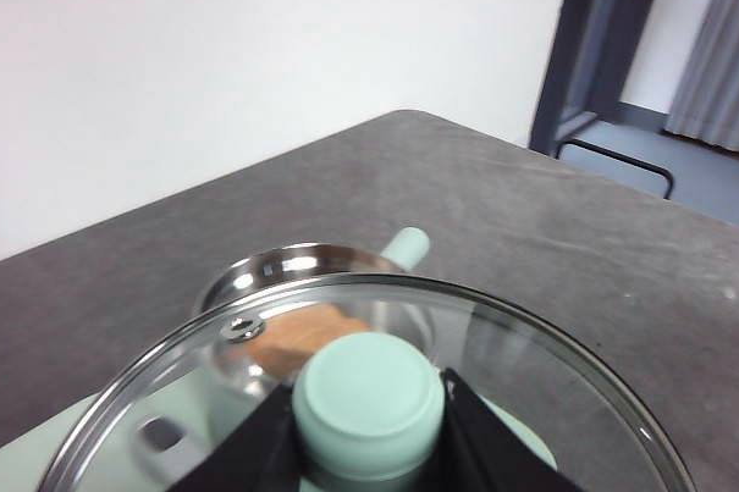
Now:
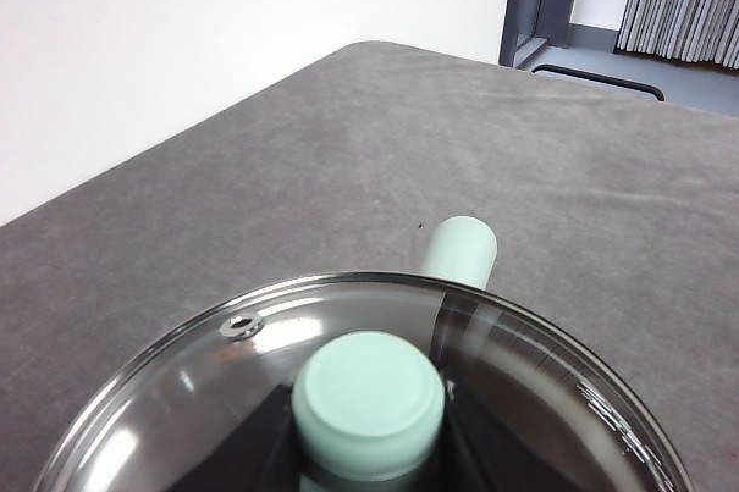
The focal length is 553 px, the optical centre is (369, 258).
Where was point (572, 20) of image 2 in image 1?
[623, 100]
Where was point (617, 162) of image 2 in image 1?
[563, 221]
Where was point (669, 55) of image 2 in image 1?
[712, 142]
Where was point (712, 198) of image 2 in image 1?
[621, 253]
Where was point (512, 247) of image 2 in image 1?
[466, 264]
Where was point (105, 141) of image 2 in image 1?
[213, 160]
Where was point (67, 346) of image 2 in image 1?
[181, 278]
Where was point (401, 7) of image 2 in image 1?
[440, 85]
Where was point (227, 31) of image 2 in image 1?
[304, 95]
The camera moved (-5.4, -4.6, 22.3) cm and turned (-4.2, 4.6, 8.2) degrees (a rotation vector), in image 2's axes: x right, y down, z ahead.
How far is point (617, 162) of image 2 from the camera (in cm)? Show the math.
Match in image 1: (563, 221)
Lens distortion: small
Without the rotation = (563, 221) rotated by (4.2, -4.6, -8.2) degrees = (506, 158)
Parallax in x = 506 − 617 = -111 px
Pixels from centre = 506 − 369 = 137 px
Depth = (focal length × move right − pixels from centre × move ahead) / parallax = (553 × (-5.4) − 137 × 22.3) / (-111) = (-2986.2 − 3055.1) / (-111) = -6041.3 / (-111) = 54.4 cm
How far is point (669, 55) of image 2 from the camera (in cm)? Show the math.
Match in image 1: (712, 142)
Lens distortion: small
Without the rotation = (712, 142) rotated by (4.2, -4.6, -8.2) degrees = (638, 61)
Parallax in x = 638 − 669 = -31 px
Pixels from centre = 638 − 369 = 269 px
Depth = (focal length × move right − pixels from centre × move ahead) / parallax = (553 × (-5.4) − 269 × 22.3) / (-31) = (-2986.2 − 5998.7) / (-31) = -8984.9 / (-31) = 289.8 cm
